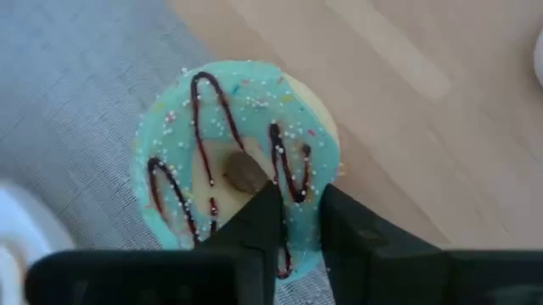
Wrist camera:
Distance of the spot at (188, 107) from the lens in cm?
Roughly 9.7 cm.
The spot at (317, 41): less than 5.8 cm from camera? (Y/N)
N.
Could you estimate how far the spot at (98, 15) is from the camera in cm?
Roughly 14.2 cm.
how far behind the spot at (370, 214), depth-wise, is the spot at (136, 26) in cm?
Roughly 6.2 cm.
